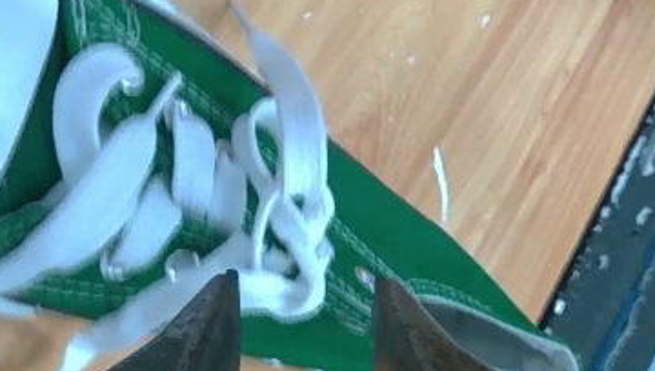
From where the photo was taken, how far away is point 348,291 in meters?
0.228

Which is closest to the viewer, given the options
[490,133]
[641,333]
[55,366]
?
[55,366]

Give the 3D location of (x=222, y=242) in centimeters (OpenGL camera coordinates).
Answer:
(-2.6, -1.4, -19.7)

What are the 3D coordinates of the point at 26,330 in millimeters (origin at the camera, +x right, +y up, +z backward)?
(-87, -42, -223)

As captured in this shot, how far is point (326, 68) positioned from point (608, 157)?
0.667 ft

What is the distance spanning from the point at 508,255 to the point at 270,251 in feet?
0.671

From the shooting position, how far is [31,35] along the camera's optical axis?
0.171 meters

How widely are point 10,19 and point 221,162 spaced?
2.34 inches

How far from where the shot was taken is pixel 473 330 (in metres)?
0.264

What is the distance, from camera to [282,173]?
0.627 ft

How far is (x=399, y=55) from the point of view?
0.304 m

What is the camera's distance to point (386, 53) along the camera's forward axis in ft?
0.984

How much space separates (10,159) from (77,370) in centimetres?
8.9

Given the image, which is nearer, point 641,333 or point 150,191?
point 150,191

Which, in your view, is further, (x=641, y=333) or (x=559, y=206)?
(x=641, y=333)

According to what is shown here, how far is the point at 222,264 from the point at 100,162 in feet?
0.128

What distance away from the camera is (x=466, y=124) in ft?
1.107

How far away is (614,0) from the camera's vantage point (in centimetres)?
39.6

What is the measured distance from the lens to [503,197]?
363 millimetres

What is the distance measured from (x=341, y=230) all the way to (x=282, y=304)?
0.149 ft

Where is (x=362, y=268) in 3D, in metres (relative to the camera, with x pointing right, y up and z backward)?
(0.010, -0.024, -0.231)

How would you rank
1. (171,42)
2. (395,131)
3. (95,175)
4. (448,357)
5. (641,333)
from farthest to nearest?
(641,333), (395,131), (171,42), (95,175), (448,357)

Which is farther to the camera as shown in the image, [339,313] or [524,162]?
[524,162]
